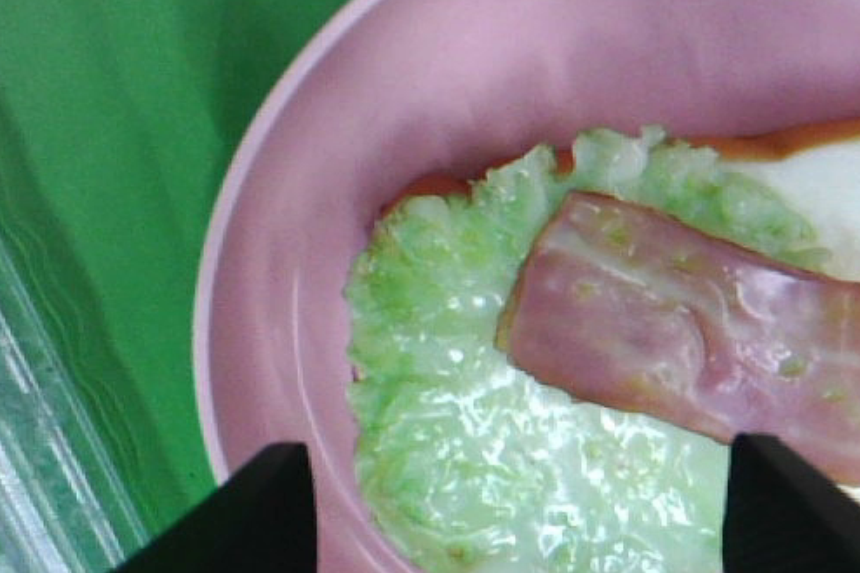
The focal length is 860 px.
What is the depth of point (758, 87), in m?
0.188
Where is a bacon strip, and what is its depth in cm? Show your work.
Position in the image: (634, 312)
Endpoints: (717, 440), (776, 263)
Span in the image = √((776 − 717)² + (440 − 263)²) = 187 px
Actual span ≈ 4.1 cm
Depth = focal length × actual span ÷ span in the image = 860 × 4.1 ÷ 187 = 18.9 cm
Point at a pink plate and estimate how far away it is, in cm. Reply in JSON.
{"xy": [561, 14], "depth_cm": 17.9}
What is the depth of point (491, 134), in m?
0.190
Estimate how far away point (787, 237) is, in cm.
17.8
